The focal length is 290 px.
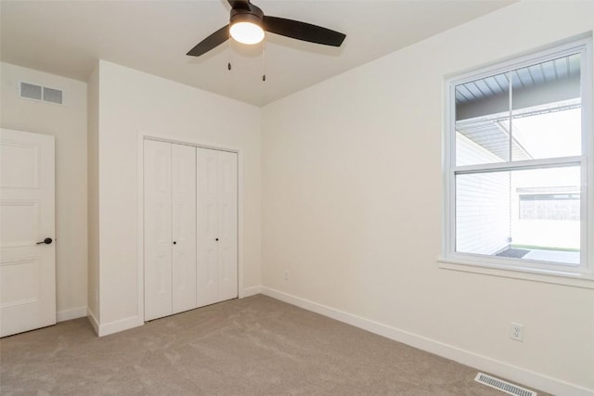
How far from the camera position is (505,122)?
2414 mm

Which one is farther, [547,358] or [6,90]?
[6,90]

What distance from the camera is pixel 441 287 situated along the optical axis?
8.49ft

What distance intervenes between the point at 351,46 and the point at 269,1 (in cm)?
96

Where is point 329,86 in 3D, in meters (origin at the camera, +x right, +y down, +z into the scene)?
(0.38, -1.34, 3.52)

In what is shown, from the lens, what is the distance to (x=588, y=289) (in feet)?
6.35

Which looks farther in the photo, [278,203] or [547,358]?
[278,203]

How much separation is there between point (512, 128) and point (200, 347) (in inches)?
131

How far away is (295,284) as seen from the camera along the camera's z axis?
12.8 ft

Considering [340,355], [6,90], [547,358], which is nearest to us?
[547,358]

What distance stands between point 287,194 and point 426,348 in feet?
7.85

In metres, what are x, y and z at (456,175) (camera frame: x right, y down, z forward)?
(1.43, -0.20, 2.64)

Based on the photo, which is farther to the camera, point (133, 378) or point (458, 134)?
point (458, 134)

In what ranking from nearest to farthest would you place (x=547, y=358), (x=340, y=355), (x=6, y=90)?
(x=547, y=358) → (x=340, y=355) → (x=6, y=90)

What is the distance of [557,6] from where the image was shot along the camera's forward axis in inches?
80.3

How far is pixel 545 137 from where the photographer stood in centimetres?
222

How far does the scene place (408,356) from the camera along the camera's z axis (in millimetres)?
2562

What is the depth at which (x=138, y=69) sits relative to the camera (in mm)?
3248

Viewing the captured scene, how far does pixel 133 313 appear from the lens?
3205 mm

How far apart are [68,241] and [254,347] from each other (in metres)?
2.57

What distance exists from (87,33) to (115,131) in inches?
36.3

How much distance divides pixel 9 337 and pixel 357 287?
3.57m

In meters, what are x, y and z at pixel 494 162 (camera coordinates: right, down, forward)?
(1.63, -0.29, 2.43)
